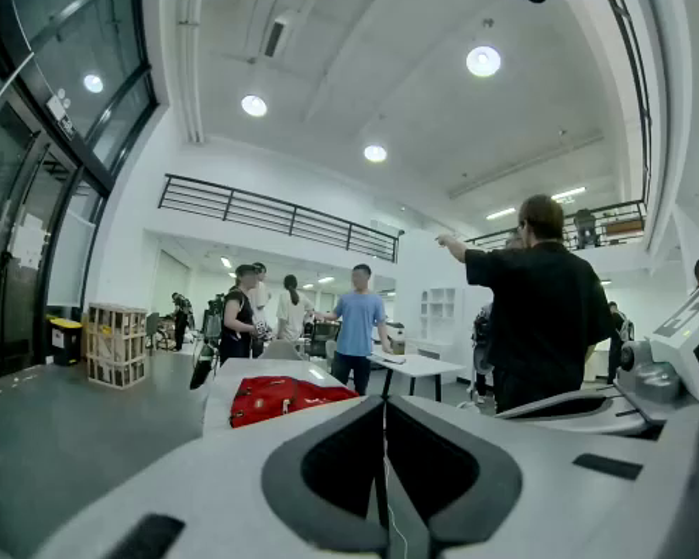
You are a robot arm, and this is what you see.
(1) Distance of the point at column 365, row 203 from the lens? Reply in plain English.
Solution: The picture puts the point at column 365, row 203 at a depth of 5.68 meters.
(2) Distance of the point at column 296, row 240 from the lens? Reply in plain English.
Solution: The picture puts the point at column 296, row 240 at a depth of 4.76 meters.
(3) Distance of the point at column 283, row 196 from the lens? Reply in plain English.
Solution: The picture puts the point at column 283, row 196 at a depth of 4.75 meters.
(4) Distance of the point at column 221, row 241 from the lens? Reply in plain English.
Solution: The picture puts the point at column 221, row 241 at a depth of 4.10 meters.
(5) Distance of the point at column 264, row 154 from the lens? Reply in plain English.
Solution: The picture puts the point at column 264, row 154 at a depth of 4.65 meters.
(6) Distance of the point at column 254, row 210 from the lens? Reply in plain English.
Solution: The picture puts the point at column 254, row 210 at a depth of 4.43 meters.
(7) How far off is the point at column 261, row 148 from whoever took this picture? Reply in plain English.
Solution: The distance between the lens and the point at column 261, row 148 is 4.54 meters.
